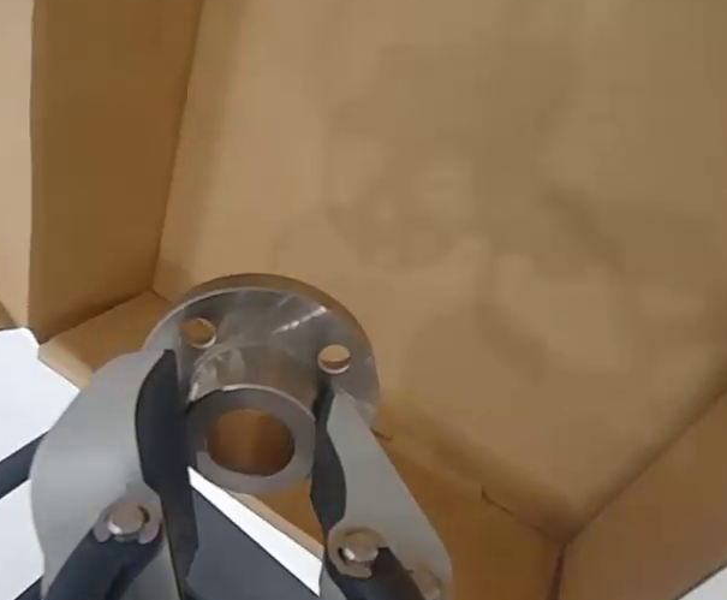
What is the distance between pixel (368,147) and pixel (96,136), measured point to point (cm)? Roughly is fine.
Just about 9 cm.

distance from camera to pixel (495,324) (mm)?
I'd estimate 203 mm.

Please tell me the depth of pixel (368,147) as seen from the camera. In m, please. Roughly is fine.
Maybe 0.20 m.

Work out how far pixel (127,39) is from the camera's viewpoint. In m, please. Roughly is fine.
The depth is 0.18 m.

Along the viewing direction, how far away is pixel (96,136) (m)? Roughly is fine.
Somewhere near 0.18 m.

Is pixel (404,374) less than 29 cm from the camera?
Yep

